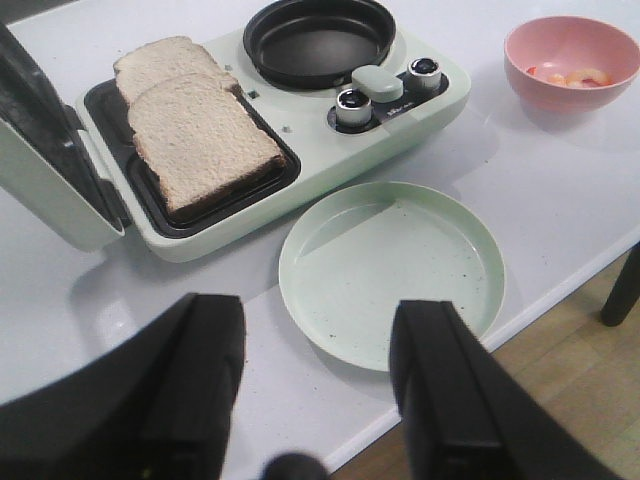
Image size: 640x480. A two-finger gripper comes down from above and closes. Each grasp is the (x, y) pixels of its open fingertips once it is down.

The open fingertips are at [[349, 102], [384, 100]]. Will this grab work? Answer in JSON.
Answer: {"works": false, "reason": "too_narrow"}

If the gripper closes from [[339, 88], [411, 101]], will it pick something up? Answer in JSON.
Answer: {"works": true}

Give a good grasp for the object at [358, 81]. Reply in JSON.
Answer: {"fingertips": [[326, 102], [409, 100]]}

